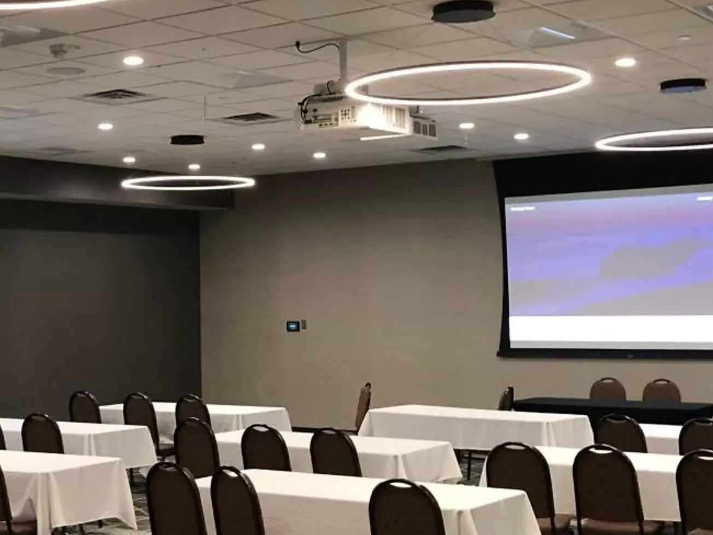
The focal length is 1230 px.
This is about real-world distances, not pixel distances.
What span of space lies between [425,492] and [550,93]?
5349 mm

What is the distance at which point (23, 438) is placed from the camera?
10882mm

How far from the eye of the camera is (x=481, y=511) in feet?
23.0

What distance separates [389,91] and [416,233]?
21.8ft

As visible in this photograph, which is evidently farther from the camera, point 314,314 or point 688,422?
point 314,314

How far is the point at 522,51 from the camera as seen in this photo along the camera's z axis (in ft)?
30.2

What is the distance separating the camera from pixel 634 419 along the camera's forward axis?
1148cm

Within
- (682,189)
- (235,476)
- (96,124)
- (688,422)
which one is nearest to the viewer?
(235,476)

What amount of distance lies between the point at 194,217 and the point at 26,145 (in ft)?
18.5

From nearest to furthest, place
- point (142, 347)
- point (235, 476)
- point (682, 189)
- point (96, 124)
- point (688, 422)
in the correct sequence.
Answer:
point (235, 476) → point (688, 422) → point (96, 124) → point (682, 189) → point (142, 347)

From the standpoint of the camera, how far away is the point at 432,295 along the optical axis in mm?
17209

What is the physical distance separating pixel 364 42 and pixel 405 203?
8752 mm

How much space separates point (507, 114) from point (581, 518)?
5.04 m

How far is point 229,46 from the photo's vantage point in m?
8.61

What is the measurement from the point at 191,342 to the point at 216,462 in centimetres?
903

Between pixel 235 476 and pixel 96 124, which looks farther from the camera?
pixel 96 124

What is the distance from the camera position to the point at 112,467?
9.00 metres

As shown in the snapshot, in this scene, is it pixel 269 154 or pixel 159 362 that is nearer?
pixel 269 154

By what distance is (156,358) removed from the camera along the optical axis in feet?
60.1

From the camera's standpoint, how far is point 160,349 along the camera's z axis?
18.4 m

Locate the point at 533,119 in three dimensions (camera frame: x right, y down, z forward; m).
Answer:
(1.79, -1.51, 12.73)

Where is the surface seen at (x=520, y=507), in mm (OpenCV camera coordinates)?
(942, 1398, 7458)

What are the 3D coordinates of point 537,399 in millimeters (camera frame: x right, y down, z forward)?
(2119, 1550, 15085)
